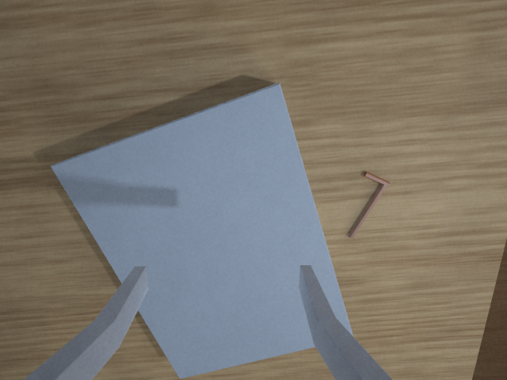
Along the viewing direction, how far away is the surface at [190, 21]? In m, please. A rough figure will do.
Its depth is about 0.19 m.
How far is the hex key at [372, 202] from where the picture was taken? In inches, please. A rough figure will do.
Close to 9 in.
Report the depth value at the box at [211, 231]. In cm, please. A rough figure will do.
21 cm from the camera.
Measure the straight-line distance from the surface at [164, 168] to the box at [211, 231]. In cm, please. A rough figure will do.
Somewhere around 6 cm.
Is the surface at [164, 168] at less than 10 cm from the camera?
no
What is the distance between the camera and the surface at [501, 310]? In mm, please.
Maybe 1427 mm.
